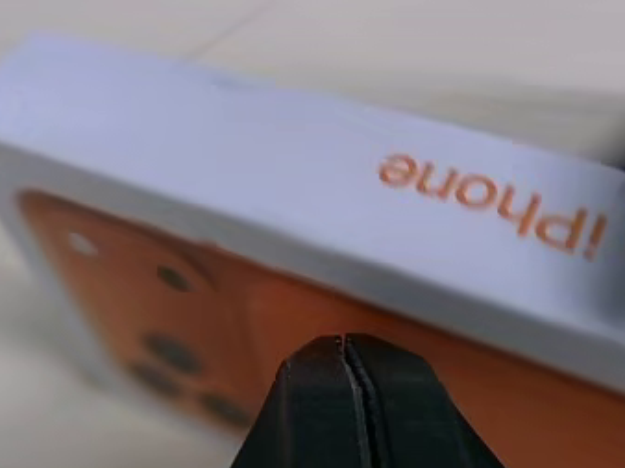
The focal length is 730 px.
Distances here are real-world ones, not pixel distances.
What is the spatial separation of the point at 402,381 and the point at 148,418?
120 millimetres

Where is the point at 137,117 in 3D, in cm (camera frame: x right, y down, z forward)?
(-2.9, -1.9, 12.1)

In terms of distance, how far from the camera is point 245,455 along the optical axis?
70 millimetres

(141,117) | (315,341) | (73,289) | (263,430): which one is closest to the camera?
(263,430)

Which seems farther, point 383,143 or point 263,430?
point 383,143

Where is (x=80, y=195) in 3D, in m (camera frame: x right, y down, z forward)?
(-0.040, -0.007, 0.124)

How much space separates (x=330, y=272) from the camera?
0.106 m

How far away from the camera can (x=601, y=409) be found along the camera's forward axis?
96 millimetres

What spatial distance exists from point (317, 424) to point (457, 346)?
0.039 m

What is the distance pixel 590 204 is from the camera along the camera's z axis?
98mm

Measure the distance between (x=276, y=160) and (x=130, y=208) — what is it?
27 mm

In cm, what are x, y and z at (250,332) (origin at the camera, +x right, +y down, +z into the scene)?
(-1.1, 1.8, 13.0)

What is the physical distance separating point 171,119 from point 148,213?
16mm

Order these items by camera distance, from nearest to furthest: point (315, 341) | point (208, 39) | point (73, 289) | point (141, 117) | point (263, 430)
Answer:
1. point (263, 430)
2. point (315, 341)
3. point (141, 117)
4. point (73, 289)
5. point (208, 39)

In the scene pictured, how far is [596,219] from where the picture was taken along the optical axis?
96 millimetres

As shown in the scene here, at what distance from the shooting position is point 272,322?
0.124 metres

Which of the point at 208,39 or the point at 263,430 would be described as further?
the point at 208,39

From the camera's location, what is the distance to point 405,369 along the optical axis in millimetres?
83

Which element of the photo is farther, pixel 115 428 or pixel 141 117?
pixel 115 428

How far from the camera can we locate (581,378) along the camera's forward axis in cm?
9.4

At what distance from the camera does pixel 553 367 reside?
95 mm

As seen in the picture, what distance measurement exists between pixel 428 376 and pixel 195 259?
0.053 meters
